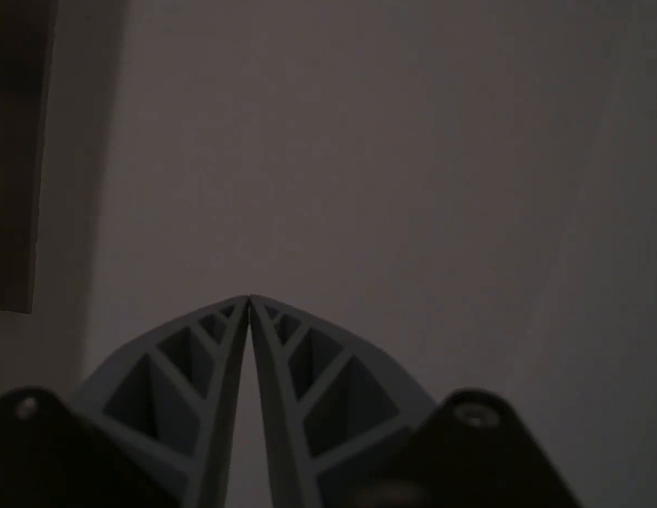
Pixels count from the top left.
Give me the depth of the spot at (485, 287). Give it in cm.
Approx. 27 centimetres.
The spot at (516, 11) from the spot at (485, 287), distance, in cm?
Approx. 13 centimetres.
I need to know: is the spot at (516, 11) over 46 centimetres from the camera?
No.
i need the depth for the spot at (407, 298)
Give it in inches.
Approx. 10 inches.
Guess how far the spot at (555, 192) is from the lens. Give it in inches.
Approx. 10 inches.
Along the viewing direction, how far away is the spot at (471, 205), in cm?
Approx. 25 centimetres.
